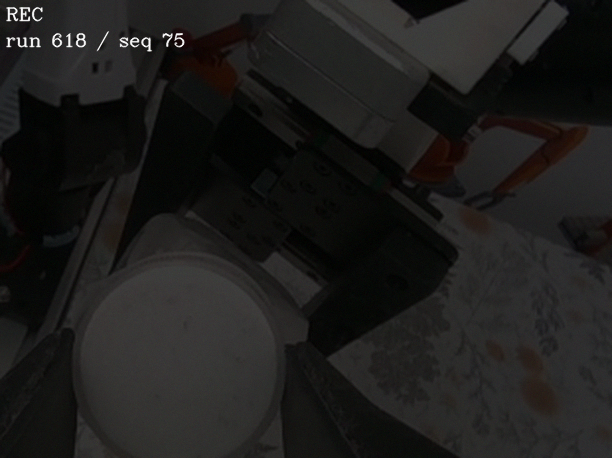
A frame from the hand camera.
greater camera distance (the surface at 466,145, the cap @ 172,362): The surface at 466,145.
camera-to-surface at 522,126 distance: 35.2 in.
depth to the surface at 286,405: 5.8 in.
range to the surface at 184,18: 33.0 in.
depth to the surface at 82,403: 5.3 in.
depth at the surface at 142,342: 5.3 in.
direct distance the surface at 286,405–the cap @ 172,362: 1.0 in.
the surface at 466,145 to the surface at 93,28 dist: 21.4 in.
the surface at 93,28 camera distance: 18.8 in.
